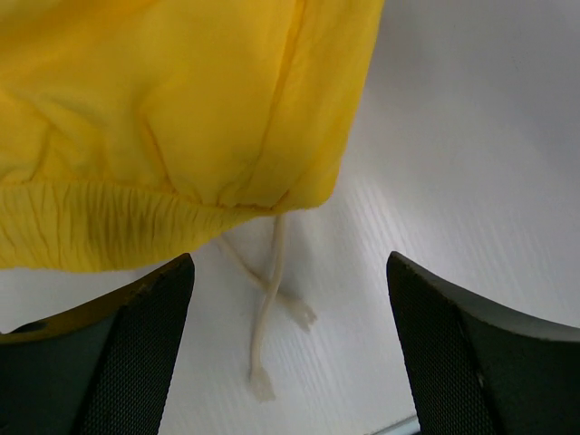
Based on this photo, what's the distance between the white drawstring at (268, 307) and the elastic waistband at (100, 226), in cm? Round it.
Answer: That's roughly 11 cm.
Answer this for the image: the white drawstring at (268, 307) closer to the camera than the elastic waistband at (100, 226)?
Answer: no
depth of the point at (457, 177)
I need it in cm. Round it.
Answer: The depth is 24 cm.
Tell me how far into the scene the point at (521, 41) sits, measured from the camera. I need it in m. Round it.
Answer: That's 0.24 m.
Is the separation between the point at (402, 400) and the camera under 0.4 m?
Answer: yes
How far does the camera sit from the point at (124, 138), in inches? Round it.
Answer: It's 7 in away.
